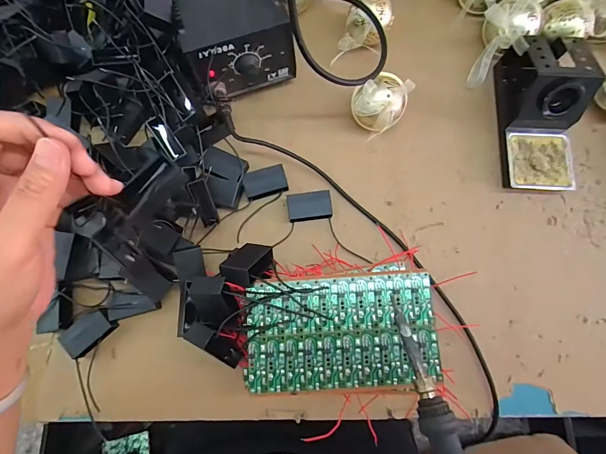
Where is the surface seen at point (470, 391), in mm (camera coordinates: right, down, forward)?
(168, 166, 352)

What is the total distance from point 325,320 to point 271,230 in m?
0.132

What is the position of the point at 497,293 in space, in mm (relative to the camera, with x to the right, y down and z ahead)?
(207, 71, 373)

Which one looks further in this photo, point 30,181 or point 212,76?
point 212,76

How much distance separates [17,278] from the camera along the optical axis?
180 millimetres

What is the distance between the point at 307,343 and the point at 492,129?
0.327 m

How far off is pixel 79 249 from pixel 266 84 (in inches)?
10.80

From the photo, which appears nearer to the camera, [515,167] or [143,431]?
[515,167]

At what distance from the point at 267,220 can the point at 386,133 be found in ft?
0.564

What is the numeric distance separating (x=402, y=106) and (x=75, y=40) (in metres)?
0.376

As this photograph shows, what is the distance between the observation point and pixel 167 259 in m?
0.343

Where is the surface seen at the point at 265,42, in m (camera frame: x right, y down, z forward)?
(-0.039, -0.193, 0.363)

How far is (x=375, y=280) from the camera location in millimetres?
303

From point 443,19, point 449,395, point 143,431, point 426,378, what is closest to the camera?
point 426,378

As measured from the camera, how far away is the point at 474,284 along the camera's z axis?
376mm

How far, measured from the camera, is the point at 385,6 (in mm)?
402

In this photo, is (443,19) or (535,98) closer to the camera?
(535,98)

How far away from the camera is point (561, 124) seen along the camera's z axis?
0.395 metres

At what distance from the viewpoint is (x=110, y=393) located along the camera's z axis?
34.7cm

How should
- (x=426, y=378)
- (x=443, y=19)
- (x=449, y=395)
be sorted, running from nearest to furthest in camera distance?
(x=426, y=378), (x=449, y=395), (x=443, y=19)

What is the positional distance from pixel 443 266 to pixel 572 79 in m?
0.222

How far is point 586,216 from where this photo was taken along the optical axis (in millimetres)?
396

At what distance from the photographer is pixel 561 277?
0.372m
